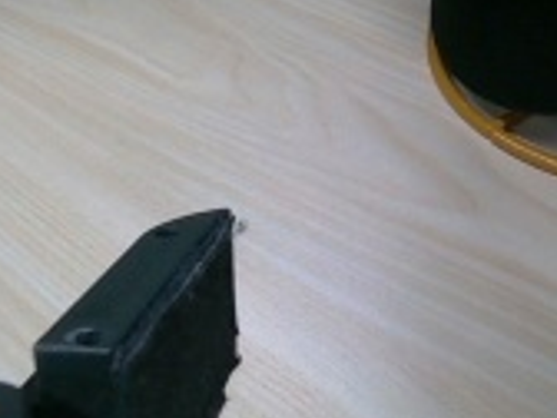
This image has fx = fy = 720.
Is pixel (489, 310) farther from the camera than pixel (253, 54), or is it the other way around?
That's pixel (253, 54).

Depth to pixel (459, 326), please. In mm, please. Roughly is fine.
I'd say 189 millimetres.

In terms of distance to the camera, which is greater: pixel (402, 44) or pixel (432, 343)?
Probably pixel (402, 44).

